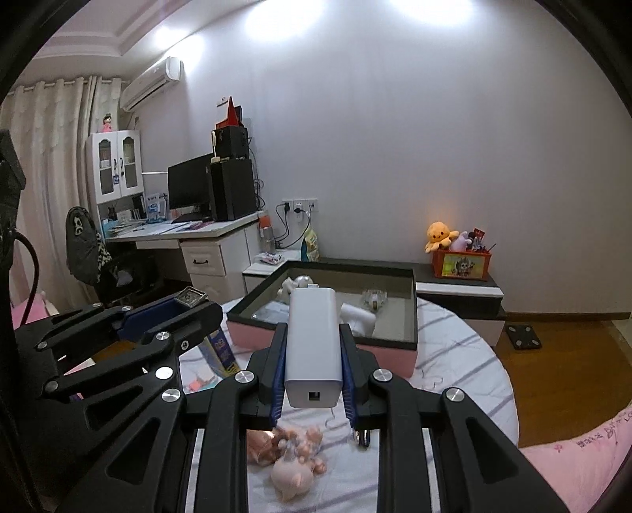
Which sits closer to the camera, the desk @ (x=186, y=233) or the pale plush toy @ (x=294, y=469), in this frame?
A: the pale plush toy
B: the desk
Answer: A
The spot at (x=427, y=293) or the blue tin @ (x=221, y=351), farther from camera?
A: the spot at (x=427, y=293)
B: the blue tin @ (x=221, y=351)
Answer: A
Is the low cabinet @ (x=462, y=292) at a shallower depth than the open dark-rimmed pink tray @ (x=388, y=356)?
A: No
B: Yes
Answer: A
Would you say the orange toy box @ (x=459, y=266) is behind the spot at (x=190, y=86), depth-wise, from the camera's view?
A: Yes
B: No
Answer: B
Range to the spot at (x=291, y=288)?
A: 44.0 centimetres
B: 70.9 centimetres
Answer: A
